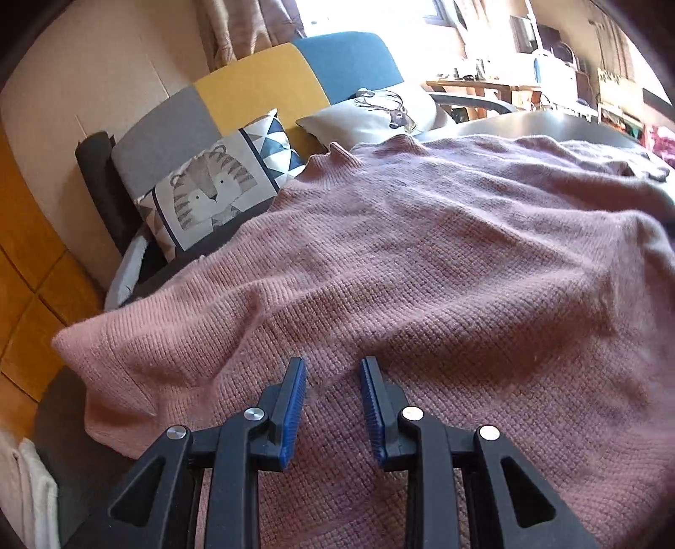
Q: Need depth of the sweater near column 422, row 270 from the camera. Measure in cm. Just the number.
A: 15.7
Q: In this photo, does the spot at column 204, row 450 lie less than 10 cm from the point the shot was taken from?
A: Yep
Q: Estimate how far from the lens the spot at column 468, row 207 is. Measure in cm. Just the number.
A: 17.8
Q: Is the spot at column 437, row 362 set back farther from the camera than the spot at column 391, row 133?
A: Nope
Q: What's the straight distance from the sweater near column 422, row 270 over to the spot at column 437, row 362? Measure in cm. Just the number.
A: 6.5
